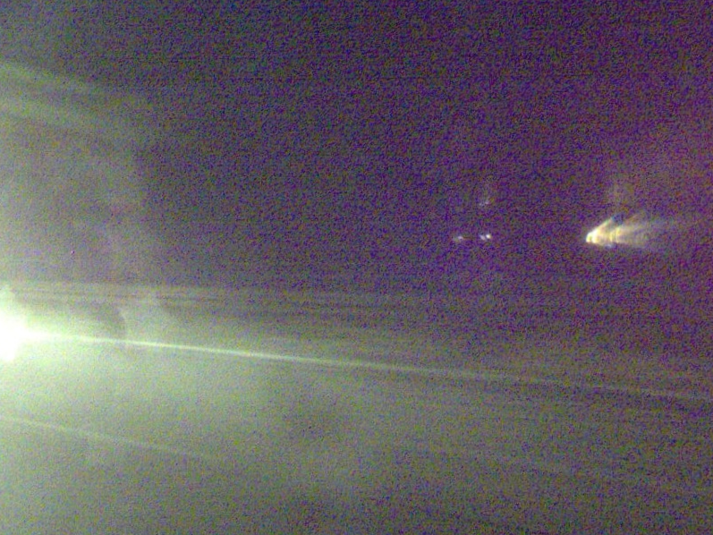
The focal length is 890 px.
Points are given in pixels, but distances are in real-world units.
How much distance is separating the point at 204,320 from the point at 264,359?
79.7 inches

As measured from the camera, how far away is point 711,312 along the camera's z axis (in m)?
9.33

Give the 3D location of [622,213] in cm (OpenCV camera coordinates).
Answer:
(878, -184, 3273)

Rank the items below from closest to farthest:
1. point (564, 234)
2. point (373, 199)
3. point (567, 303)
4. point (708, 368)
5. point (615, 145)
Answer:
point (708, 368)
point (567, 303)
point (564, 234)
point (615, 145)
point (373, 199)

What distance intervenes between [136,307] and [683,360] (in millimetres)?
8100

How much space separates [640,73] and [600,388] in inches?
1257

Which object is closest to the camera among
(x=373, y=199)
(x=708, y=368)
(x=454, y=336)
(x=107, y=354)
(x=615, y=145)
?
(x=708, y=368)

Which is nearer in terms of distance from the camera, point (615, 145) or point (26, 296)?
point (26, 296)

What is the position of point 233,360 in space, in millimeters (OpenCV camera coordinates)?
(-1554, 1152, 11214)

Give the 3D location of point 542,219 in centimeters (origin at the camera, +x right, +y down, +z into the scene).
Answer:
(633, -165, 3335)

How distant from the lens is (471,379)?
32.5ft

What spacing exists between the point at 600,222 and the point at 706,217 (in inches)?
163

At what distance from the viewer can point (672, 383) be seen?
29.8ft

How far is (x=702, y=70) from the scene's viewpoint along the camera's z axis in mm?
33266

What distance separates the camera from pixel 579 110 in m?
32.2

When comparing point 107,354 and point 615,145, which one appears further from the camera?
point 615,145

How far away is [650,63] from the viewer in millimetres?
36704

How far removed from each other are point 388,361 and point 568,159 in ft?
81.0

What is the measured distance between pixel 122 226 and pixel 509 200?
18.3 meters

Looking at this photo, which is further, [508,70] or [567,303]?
[508,70]

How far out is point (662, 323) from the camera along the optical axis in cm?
960

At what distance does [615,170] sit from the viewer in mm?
33465

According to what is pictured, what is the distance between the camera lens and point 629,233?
29.9 m
